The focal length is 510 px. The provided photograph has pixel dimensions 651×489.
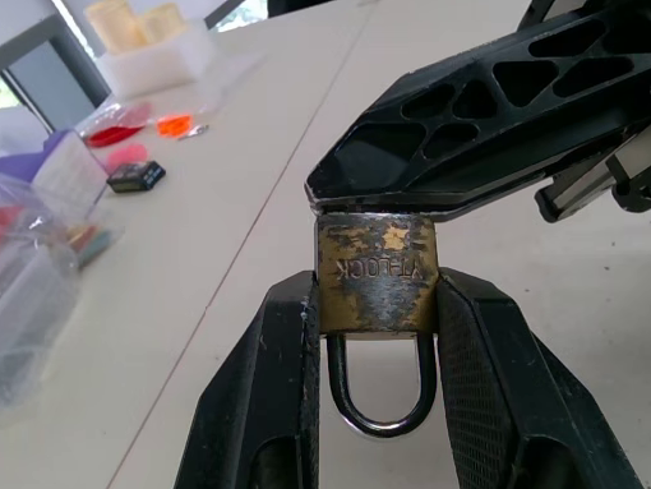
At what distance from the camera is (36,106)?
0.894 m

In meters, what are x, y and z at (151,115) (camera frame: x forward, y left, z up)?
(0.573, 0.198, 0.147)

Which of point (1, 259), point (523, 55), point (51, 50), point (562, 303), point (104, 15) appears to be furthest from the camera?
point (51, 50)

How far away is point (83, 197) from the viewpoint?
0.433 meters

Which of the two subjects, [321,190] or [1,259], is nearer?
[321,190]

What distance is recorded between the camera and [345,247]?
9.7 cm

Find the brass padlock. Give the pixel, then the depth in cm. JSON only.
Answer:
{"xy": [377, 277], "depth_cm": 9.5}

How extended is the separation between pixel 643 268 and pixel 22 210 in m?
0.375

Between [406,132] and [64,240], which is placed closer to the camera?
[406,132]

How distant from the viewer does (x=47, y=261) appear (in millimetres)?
334

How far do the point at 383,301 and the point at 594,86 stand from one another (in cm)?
5.5

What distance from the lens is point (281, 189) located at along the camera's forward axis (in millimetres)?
365

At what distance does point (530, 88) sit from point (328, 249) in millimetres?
49

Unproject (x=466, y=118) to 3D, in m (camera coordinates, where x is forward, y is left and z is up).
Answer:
(0.095, -0.027, 0.024)

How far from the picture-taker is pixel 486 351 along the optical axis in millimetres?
67

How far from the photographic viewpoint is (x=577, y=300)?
8.50 inches

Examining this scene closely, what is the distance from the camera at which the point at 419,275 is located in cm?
9.4

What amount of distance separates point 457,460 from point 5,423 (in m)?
0.289
